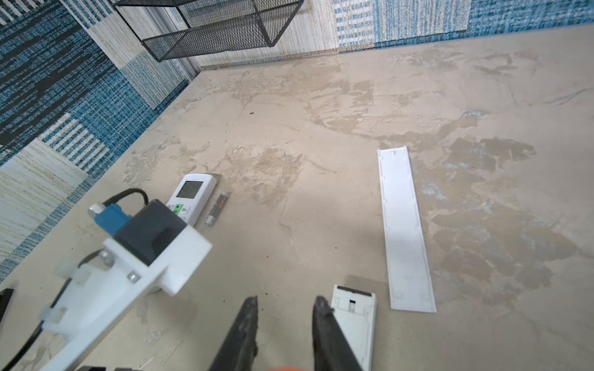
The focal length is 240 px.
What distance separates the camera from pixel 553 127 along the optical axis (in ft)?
0.74

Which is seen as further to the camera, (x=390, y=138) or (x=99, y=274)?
(x=390, y=138)

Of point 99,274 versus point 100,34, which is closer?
point 99,274

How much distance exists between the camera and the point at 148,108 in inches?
23.65

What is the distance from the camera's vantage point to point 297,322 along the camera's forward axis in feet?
0.66

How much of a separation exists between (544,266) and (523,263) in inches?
0.41

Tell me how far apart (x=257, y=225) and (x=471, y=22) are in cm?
40.5

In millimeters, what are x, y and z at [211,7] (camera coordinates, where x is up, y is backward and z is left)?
(364, -502, 187)

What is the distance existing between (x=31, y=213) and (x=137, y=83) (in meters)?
0.34

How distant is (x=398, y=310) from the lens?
184mm

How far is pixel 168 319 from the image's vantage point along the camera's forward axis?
0.24 m

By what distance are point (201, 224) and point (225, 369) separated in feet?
0.84

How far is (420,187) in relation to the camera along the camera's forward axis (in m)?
0.23

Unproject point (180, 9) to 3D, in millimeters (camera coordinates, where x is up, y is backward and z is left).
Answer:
(384, -530, 270)

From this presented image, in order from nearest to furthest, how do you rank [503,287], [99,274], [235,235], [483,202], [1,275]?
1. [99,274]
2. [503,287]
3. [483,202]
4. [235,235]
5. [1,275]

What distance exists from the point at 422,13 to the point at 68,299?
495mm

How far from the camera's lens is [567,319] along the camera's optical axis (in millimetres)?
156

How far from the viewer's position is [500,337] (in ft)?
0.53

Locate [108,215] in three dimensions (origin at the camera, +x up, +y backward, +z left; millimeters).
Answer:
(-16, -134, 110)

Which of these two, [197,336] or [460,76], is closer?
[197,336]

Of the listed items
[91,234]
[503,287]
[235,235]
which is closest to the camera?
[503,287]

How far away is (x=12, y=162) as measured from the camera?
41.4 centimetres

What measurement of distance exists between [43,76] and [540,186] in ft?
2.44
